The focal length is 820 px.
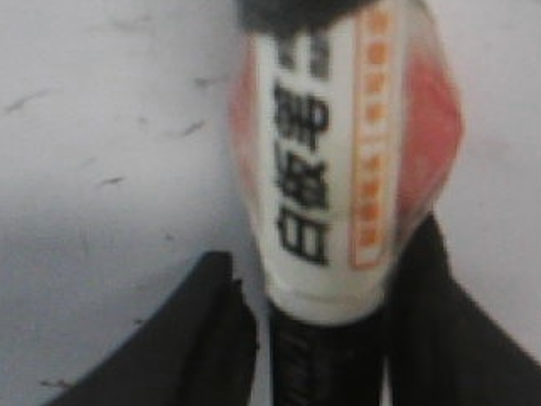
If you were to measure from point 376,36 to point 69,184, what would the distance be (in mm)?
63

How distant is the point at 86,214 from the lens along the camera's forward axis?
0.127 meters

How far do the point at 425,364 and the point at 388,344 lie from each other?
1.1cm

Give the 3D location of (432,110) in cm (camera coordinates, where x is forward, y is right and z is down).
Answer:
(9.8, 1.9, -1.1)

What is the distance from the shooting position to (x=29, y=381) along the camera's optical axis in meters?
0.149

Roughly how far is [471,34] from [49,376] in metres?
0.092

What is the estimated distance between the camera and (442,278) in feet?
0.342

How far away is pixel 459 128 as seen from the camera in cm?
10.3

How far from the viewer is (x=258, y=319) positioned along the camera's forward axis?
0.431ft

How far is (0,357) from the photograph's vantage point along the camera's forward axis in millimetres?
147

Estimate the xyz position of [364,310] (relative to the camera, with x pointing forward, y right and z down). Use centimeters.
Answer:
(9.8, 1.1, 1.3)

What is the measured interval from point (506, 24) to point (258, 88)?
37 millimetres

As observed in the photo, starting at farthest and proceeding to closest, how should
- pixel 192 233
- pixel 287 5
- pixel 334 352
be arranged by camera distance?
pixel 192 233, pixel 334 352, pixel 287 5

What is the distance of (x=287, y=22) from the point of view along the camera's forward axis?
0.253 ft

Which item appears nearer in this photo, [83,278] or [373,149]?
[373,149]

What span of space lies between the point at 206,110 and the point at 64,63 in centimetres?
2.0

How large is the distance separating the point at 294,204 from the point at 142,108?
36mm

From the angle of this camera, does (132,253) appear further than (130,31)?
Yes

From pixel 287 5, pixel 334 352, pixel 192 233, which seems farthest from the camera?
pixel 192 233

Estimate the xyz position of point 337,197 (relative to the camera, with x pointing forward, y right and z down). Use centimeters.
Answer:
(8.7, 0.7, -0.1)

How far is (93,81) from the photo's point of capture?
0.115 meters

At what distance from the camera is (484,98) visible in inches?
4.25

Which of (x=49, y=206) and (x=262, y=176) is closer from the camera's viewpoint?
(x=262, y=176)
